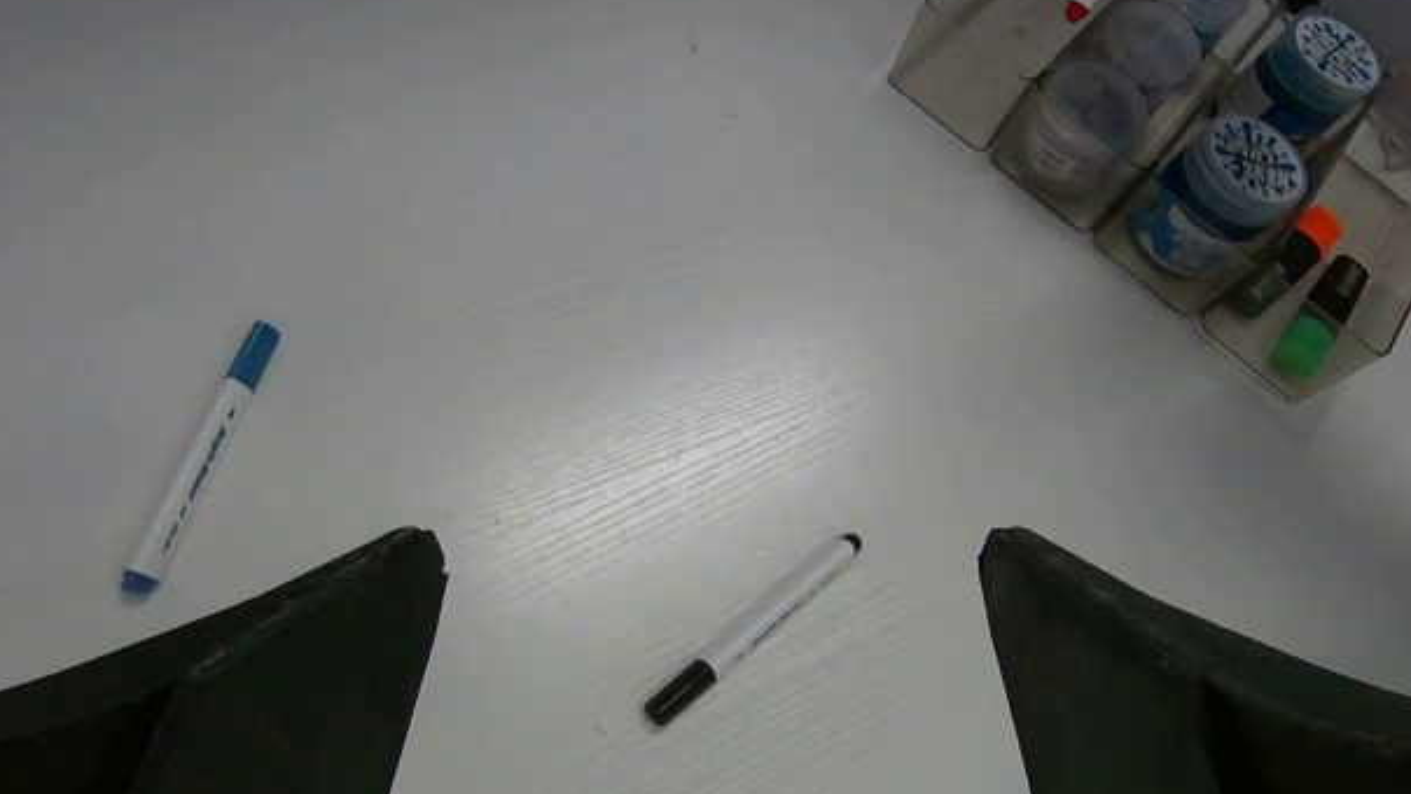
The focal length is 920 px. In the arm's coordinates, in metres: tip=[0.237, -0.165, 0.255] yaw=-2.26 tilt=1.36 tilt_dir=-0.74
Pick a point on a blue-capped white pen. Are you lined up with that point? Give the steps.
Blue-capped white pen: at (148, 566)
Going straight down, the gripper lands at: (596, 755)
Offset right in the image ≈ -0.175 m
Offset up in the image ≈ 0.063 m
Image right, in the arm's axes = (cos(yaw), sin(yaw)) = (cos(-2.26), sin(-2.26)) = (-0.636, -0.772)
Image up, in the arm's axes = (-sin(yaw), cos(yaw)) = (0.772, -0.636)
Move = offset right × image right + offset up × image up = -0.175 × (-0.636, -0.772) + 0.063 × (0.772, -0.636) = (0.160, 0.095) m
New position = tip + move = (0.237, -0.165) + (0.160, 0.095) = (0.397, -0.070) m
Length of the move = √(0.160² + 0.095²) = 0.186 m
Lined up (within 0.02 m)? 0.186 ≥ 0.02, so no
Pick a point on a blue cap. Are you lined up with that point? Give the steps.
Blue cap: at (253, 356)
Going straight down, the gripper lands at: (596, 755)
Offset right in the image ≈ -0.156 m
Offset up in the image ≈ 0.155 m
Image right, in the arm's axes = (cos(yaw), sin(yaw)) = (cos(-2.26), sin(-2.26)) = (-0.636, -0.772)
Image up, in the arm's axes = (-sin(yaw), cos(yaw)) = (0.772, -0.636)
Move = offset right × image right + offset up × image up = -0.156 × (-0.636, -0.772) + 0.155 × (0.772, -0.636) = (0.219, 0.022) m
New position = tip + move = (0.237, -0.165) + (0.219, 0.022) = (0.456, -0.143) m
Length of the move = √(0.219² + 0.022²) = 0.220 m
Lined up (within 0.02 m)? 0.220 ≥ 0.02, so no
